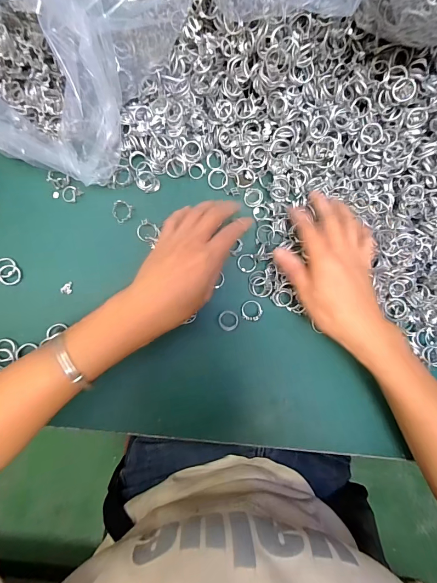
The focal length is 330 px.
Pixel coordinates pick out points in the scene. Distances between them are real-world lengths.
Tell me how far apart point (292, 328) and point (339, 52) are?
277 millimetres

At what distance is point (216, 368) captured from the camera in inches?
13.76

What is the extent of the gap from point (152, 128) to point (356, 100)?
21.6 cm

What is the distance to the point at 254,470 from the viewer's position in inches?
16.89

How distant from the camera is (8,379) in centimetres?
26.3

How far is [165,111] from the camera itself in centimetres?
34.3

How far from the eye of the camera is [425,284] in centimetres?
35.5

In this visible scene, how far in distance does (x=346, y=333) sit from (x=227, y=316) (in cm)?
11.9

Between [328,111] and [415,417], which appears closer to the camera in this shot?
[415,417]

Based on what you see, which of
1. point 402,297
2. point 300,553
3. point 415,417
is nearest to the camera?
point 300,553

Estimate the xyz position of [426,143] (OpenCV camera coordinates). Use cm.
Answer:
(22.0, -15.6, 34.6)

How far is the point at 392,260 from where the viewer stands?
35.2 cm

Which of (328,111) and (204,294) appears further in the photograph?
(328,111)

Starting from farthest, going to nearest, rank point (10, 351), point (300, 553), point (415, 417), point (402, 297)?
point (402, 297)
point (10, 351)
point (415, 417)
point (300, 553)

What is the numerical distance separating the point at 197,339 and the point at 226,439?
0.352 ft

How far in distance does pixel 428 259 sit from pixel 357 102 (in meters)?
0.19

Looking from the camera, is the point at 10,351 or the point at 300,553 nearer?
the point at 300,553

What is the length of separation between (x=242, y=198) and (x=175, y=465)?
34.8 cm

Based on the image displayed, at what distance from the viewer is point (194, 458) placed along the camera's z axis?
439 mm

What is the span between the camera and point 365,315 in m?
0.29

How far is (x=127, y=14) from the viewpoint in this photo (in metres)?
0.34

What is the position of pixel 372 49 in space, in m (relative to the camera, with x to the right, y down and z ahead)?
(0.146, -0.230, 0.307)

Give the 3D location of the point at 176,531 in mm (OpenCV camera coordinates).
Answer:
(-32, 181, 253)
